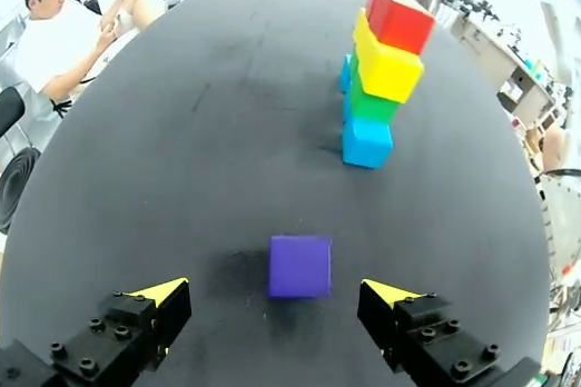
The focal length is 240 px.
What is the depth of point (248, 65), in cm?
22.4
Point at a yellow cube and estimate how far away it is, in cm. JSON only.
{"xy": [390, 70], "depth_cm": 10.6}
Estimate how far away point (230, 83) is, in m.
0.208
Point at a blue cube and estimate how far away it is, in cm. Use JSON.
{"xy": [367, 145], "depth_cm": 15.2}
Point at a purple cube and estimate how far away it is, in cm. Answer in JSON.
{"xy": [301, 261], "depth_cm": 11.3}
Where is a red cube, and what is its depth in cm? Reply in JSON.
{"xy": [400, 22], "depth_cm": 8.9}
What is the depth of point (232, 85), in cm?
20.8
